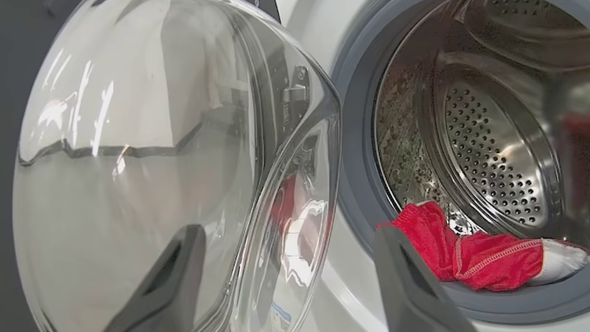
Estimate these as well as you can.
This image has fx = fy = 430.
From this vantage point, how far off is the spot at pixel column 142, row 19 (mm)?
About 238 millimeters.

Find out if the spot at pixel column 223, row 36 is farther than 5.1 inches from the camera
yes

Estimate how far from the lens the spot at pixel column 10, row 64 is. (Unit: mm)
The depth is 186 millimeters.

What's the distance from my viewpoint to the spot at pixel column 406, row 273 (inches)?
Approximately 3.4 inches.

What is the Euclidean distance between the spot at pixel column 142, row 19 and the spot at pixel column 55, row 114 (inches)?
I'd say 2.9 inches.

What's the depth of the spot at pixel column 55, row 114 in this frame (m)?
Its depth is about 0.202 meters.

